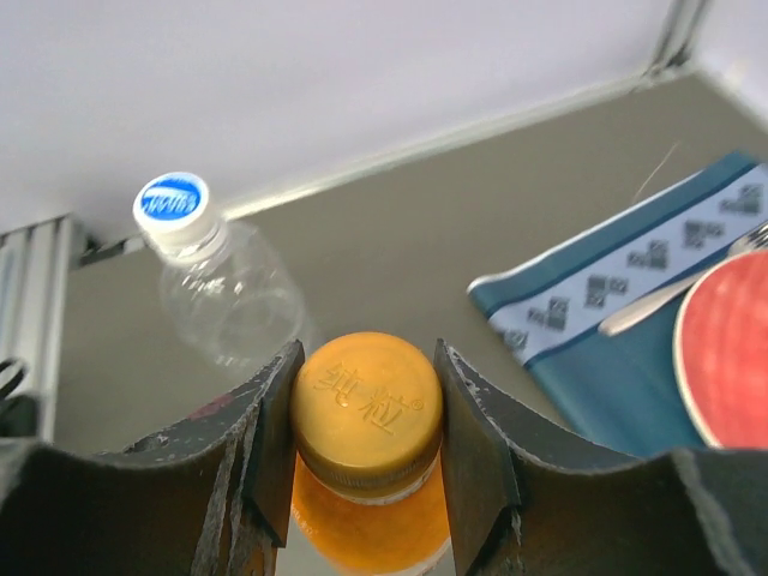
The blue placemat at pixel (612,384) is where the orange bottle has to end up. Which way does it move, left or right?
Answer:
right
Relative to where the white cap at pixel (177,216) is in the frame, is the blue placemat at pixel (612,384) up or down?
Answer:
down
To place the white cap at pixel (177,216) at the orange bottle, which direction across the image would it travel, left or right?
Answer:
right
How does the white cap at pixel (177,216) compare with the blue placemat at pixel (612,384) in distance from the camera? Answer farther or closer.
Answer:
closer
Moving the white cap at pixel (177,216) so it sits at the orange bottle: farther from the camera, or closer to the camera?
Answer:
closer
